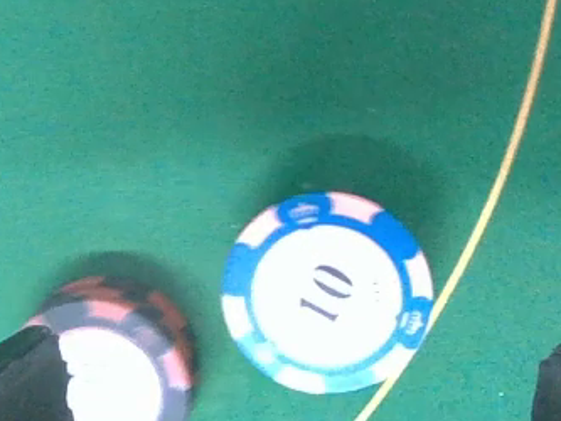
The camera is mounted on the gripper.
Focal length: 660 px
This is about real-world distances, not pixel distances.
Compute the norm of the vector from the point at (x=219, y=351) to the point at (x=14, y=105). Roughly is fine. 7 cm or so.
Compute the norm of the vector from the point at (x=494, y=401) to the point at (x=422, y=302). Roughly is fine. 3 cm or so.
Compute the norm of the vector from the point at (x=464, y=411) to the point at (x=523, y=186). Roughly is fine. 5 cm or so.
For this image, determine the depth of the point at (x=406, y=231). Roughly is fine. That's 12 cm.
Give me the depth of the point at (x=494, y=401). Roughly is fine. The point at (x=494, y=401) sits about 14 cm away.
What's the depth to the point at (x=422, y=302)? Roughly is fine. Estimated at 13 cm.
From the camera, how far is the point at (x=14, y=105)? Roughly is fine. Roughly 14 cm.
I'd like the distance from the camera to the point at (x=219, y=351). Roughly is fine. 15 cm.
